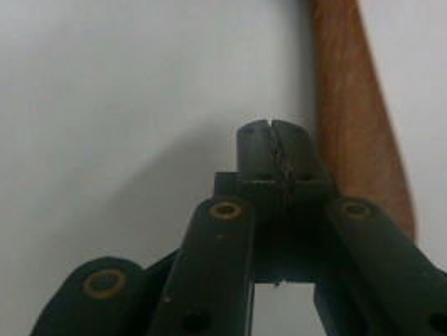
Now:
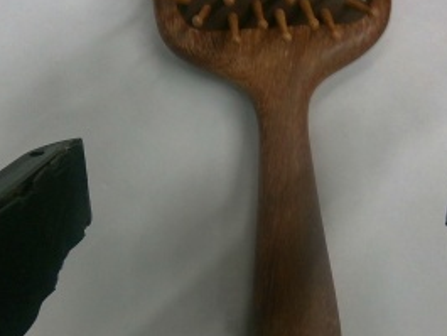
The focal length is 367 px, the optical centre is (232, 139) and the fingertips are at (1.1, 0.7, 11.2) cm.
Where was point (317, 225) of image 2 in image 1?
[379, 90]
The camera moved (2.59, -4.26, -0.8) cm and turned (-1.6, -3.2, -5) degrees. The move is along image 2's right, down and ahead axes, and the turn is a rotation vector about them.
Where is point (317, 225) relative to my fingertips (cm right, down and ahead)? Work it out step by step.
Match in image 1: (379, 90)
Lens distortion: small
Without the rotation = (379, 90) rotated by (1.6, 3.2, 5) degrees = (408, 92)
Parallax in y = 92 − 225 = -133 px
Pixels from centre = 92 − 139 = -47 px
Depth = (focal length × move down − pixels from centre × move ahead) / parallax = (367 × (-4.26) − (-47) × (-0.8)) / (-133) = (-1563.42 − 37.6) / (-133) = -1601.02 / (-133) = 12.0 cm
Right of the camera = (x − centre x) × depth / focal length = (317 − 232) × 12.0 / 367 = 2.8 cm
Down from the camera = (y − centre y) × depth / focal length = (225 − 139) × 12.0 / 367 = 2.8 cm
From the fingertips = (right, down, depth) − fingertips = (2.8, 2.8, 12.0) − (1.1, 0.7, 11.2) = (1.7, 2.1, 0.8) cm
Between the fingers? no
